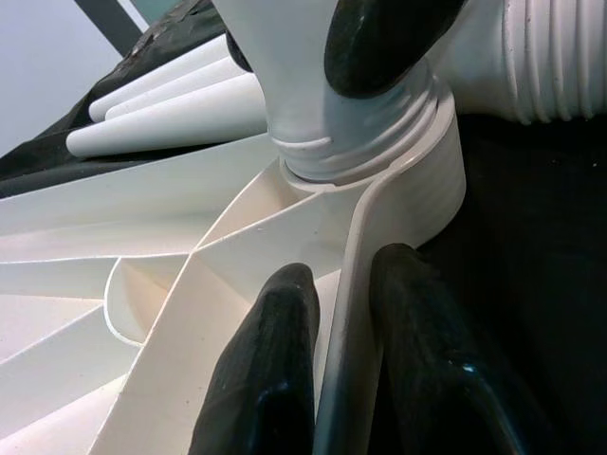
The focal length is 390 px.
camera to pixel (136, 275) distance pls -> Depth: 16.1 centimetres.
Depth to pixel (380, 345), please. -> About 9.2 centimetres.
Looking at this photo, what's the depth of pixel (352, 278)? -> About 8.8 centimetres.
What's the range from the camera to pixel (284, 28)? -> Roughly 8.7 centimetres from the viewpoint.
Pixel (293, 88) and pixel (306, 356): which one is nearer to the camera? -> Pixel (306, 356) is closer.
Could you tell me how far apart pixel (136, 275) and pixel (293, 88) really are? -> It comes to 10.8 centimetres.
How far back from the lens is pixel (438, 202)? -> Maybe 11.6 centimetres.
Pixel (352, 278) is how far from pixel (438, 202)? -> Just about 4.4 centimetres.
